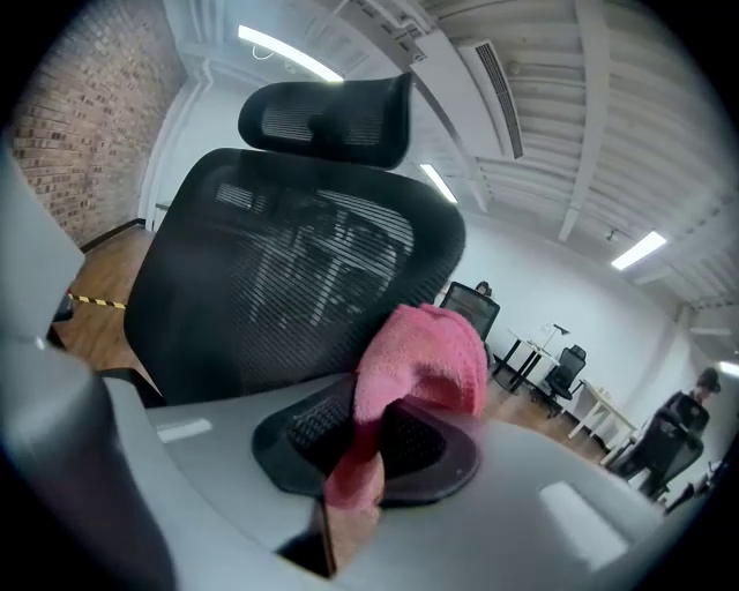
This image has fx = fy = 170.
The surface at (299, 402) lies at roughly 60 millimetres from the camera.
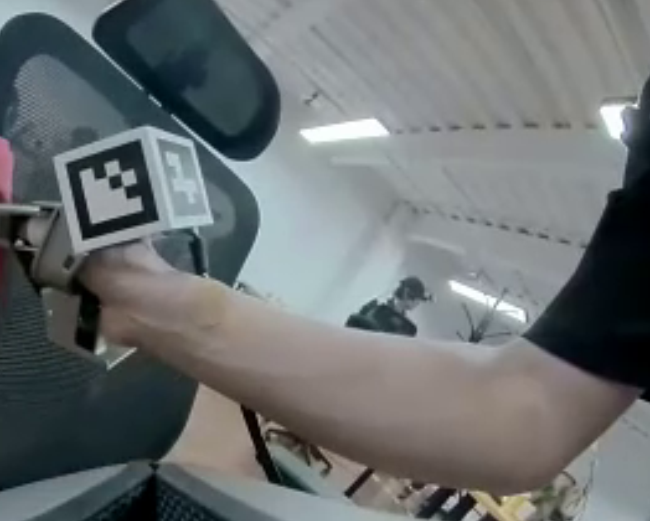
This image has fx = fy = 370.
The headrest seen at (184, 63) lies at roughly 441 millimetres from the camera.
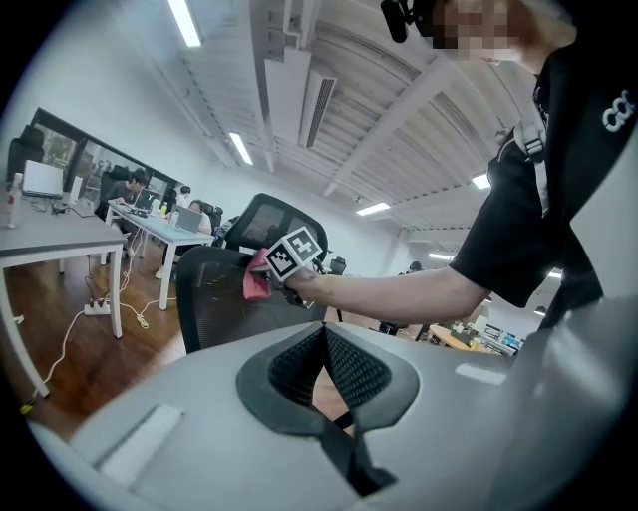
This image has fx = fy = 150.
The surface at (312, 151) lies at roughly 2647 millimetres from the camera.
